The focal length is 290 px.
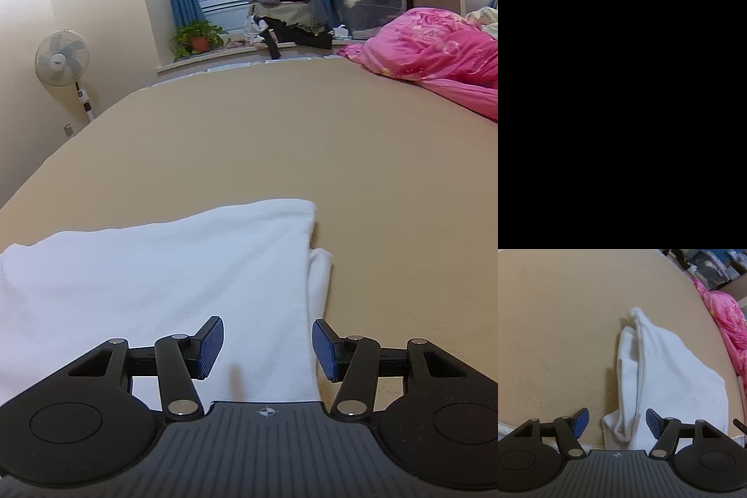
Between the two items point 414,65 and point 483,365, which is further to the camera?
point 414,65

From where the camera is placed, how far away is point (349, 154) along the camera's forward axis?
1.337 feet

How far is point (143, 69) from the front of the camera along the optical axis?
65.95 inches

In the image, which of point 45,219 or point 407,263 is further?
point 45,219

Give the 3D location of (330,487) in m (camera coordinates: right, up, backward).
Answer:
(0.013, -0.041, -0.034)

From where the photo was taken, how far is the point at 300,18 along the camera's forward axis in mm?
1553

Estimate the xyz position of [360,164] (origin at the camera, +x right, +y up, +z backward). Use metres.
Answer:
(0.161, 0.126, -0.384)

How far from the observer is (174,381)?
2.71 inches

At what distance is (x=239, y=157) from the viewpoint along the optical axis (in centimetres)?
45.0

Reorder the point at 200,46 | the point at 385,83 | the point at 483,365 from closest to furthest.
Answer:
the point at 483,365, the point at 385,83, the point at 200,46

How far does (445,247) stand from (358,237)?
0.316 feet

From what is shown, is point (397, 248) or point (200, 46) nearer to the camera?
point (397, 248)

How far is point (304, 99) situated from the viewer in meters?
0.647

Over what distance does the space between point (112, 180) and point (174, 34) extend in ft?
7.077

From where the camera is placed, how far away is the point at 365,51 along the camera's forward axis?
86.1cm

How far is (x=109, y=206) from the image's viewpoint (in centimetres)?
42.4

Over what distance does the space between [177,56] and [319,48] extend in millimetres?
1067

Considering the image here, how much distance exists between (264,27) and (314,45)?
36.5 centimetres

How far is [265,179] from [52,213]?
41.8 cm

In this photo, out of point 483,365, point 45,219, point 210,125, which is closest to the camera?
point 483,365

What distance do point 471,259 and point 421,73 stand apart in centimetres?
80.1

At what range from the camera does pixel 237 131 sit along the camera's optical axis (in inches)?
21.34

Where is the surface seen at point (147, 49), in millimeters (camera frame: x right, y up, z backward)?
(-748, 1411, -1575)
